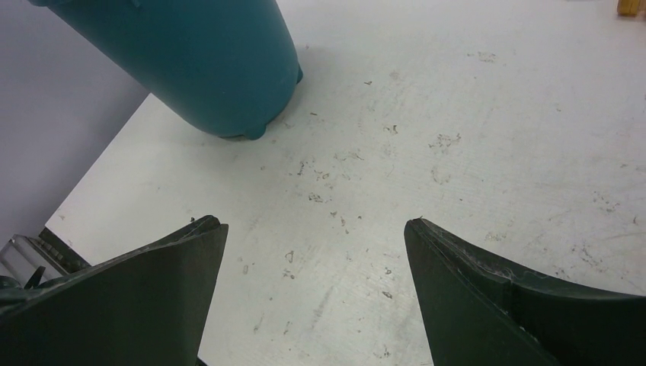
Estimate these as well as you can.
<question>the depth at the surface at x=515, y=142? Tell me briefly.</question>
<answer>From the lens, the surface at x=515, y=142 is about 36.8cm away.</answer>
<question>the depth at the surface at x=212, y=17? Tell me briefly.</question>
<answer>From the lens, the surface at x=212, y=17 is about 34.1cm away.</answer>
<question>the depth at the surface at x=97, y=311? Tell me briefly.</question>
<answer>From the lens, the surface at x=97, y=311 is about 6.4cm away.</answer>
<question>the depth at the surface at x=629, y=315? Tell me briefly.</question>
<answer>From the lens, the surface at x=629, y=315 is about 4.5cm away.</answer>
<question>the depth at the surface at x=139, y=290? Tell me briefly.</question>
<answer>From the lens, the surface at x=139, y=290 is about 7.9cm away.</answer>
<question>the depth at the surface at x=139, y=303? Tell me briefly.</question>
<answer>From the lens, the surface at x=139, y=303 is about 7.9cm away.</answer>
